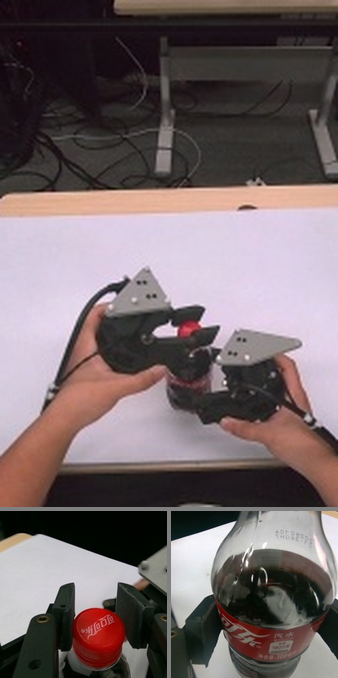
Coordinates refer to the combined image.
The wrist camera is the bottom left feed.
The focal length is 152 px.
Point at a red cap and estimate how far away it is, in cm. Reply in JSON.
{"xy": [98, 636], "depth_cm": 8.6}
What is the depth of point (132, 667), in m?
0.273
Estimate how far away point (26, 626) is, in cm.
30.8
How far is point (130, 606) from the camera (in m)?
0.092
